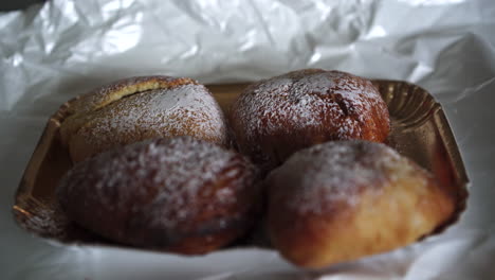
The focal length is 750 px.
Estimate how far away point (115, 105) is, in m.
0.419
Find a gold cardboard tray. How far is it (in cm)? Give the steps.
Pixel: (406, 138)
Edge pixels: (19, 189), (451, 132)
Size in pixels = √((451 − 19)² + (189 − 132)²) = 436 px
Physical size ≈ 23.9 cm
Depth = focal length × physical size / size in pixels = 750 × 23.9 / 436 = 41.1 cm
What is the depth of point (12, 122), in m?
0.488
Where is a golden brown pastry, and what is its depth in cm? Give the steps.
Pixel: (163, 194)
Edge pixels: (57, 192), (256, 196)
Size in pixels = √((256 − 57)² + (196 − 192)²) = 199 px
Physical size ≈ 8.9 cm
Depth = focal length × physical size / size in pixels = 750 × 8.9 / 199 = 33.5 cm
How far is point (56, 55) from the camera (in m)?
0.538
